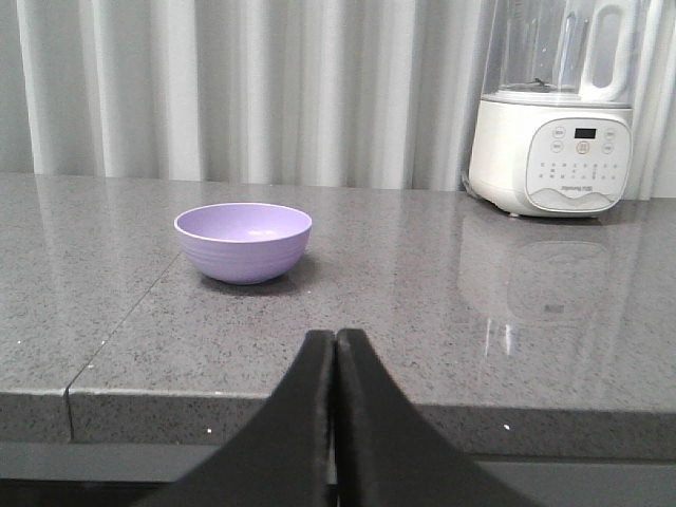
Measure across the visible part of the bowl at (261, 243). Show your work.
Actual size ≈ 11.6 cm
Endpoints: (181, 243), (306, 243)
Apparent size = 306 - 181 = 125 px
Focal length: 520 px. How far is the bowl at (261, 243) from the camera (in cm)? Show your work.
Distance = focal length * actual size / apparent size = 520 * 11.6 / 125 = 48.3 cm
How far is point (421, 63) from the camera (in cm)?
93.2
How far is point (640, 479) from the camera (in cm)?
37.5
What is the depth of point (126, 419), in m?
0.351
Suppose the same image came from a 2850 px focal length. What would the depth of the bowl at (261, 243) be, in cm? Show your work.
Distance = focal length * actual size / apparent size = 2850 * 11.6 / 125 = 264.5 cm
